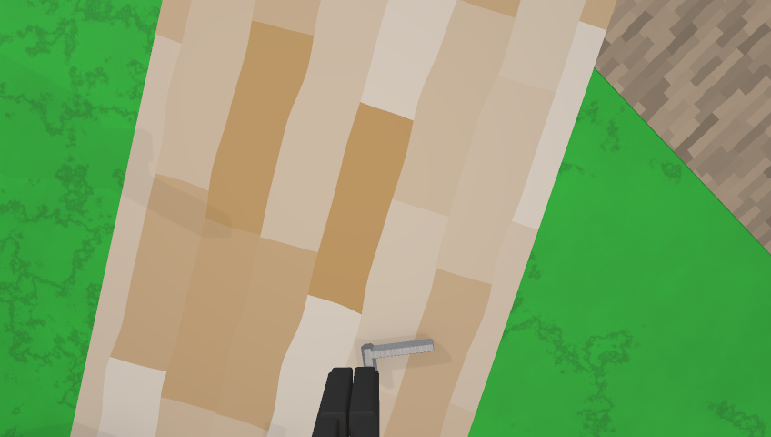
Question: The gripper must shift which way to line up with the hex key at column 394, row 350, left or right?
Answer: right

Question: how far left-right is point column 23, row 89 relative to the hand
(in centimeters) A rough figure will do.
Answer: 22 cm left

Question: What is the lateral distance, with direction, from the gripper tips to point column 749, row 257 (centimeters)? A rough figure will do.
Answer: 25 cm right

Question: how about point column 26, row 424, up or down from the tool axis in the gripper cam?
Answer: down

